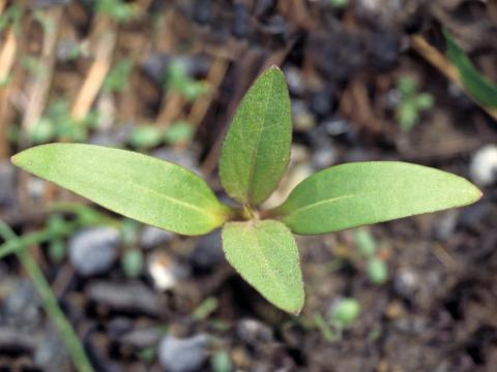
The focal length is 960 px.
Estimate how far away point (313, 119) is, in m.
0.162
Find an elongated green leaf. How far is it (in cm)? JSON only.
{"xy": [128, 185], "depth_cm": 11.1}
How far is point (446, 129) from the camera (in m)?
0.163
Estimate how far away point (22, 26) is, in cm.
16.5
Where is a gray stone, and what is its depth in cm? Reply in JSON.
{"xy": [125, 297], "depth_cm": 15.1}
